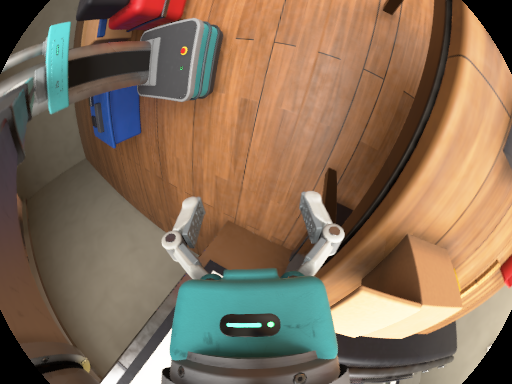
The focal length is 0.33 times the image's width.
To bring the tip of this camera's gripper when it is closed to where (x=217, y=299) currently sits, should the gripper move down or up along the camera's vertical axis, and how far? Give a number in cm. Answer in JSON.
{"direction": "down", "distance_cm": 3.0}

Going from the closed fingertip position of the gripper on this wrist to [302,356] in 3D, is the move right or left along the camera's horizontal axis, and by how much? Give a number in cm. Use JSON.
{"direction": "right", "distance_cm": 1.6}

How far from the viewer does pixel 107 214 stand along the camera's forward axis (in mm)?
2335

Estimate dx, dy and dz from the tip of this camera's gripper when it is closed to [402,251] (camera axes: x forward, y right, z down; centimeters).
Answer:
(2.5, 18.4, 6.7)

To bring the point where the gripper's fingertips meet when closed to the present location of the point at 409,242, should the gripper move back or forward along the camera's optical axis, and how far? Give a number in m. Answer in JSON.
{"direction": "forward", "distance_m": 0.018}

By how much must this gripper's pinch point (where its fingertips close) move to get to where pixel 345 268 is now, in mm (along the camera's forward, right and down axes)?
(102, 144, 113)

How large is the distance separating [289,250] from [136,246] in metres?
2.32

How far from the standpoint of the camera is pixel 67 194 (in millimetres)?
2228

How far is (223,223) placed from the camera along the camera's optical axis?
1.62 meters

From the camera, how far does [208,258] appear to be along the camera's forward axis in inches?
47.09

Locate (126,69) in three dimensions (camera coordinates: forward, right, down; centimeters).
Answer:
(56.1, -71.1, -67.3)

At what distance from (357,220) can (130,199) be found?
342.2 cm

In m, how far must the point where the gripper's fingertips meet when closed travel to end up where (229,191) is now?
1.25

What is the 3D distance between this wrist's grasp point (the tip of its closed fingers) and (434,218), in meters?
0.22

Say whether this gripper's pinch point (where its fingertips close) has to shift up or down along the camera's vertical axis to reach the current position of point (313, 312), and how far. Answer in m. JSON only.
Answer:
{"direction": "down", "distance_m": 0.032}

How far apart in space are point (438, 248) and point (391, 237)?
89 millimetres

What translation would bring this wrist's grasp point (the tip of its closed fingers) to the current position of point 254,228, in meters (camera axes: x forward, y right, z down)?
(1.347, -0.010, 0.313)

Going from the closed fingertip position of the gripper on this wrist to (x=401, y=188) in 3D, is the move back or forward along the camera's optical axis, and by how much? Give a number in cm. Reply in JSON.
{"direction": "forward", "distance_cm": 2.2}

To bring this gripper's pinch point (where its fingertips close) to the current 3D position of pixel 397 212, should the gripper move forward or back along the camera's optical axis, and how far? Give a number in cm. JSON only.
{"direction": "forward", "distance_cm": 2.6}

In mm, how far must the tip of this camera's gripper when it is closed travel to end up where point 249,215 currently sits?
1298
